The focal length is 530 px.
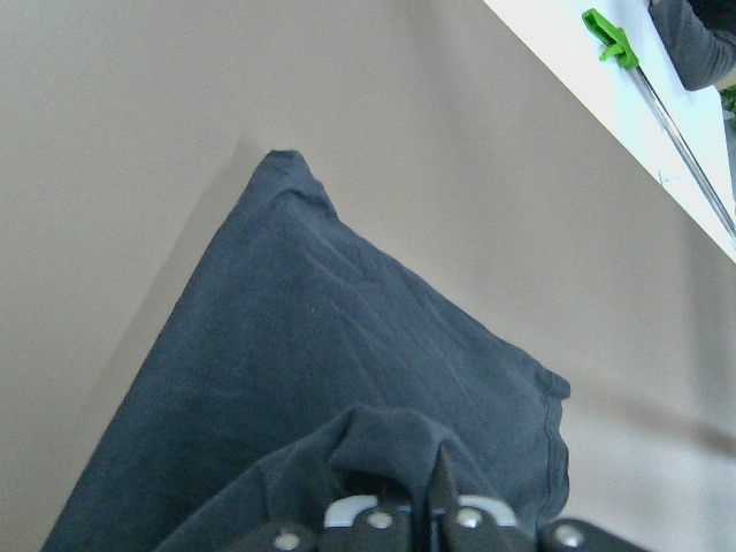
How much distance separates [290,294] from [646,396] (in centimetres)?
50.9

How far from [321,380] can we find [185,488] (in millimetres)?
90

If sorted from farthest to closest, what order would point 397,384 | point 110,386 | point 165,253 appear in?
point 397,384, point 165,253, point 110,386

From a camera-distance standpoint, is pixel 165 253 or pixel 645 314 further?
pixel 645 314

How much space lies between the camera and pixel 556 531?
4.03 inches

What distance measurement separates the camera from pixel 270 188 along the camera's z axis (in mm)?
320

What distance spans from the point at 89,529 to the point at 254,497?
0.123 m

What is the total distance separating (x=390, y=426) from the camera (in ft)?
0.481

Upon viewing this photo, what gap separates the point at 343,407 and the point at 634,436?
0.418 m

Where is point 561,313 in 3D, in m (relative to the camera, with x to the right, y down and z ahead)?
(0.198, 0.035, 0.548)

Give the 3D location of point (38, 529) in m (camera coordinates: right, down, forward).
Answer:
(-0.129, 0.098, 0.208)

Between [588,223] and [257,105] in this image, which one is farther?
[588,223]

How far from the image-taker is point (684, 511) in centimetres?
60.8

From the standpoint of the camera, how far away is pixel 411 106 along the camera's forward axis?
18.42 inches

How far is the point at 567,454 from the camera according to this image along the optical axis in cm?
45.2

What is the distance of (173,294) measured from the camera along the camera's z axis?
27.3cm

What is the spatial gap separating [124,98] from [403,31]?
0.973 ft

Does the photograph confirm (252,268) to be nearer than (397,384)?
Yes

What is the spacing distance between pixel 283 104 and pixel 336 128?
4.5cm

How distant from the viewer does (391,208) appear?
0.406 meters

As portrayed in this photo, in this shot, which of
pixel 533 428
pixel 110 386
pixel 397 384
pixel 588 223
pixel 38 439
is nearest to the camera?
pixel 38 439

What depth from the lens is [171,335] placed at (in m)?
0.261

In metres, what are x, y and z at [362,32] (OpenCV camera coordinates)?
(-0.005, -0.207, 0.451)
